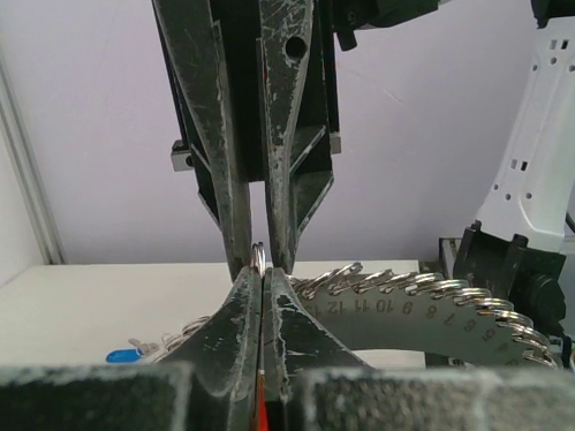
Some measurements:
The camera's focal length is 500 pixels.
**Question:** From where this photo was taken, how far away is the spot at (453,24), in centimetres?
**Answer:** 69.4cm

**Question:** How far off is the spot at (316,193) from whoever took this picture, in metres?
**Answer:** 0.206m

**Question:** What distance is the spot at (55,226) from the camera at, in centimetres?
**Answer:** 94.5cm

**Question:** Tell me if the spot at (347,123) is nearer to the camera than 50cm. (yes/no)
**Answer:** No

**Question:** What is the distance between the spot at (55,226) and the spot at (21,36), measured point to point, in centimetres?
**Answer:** 34.7cm

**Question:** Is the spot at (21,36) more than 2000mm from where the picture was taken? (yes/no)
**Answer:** No

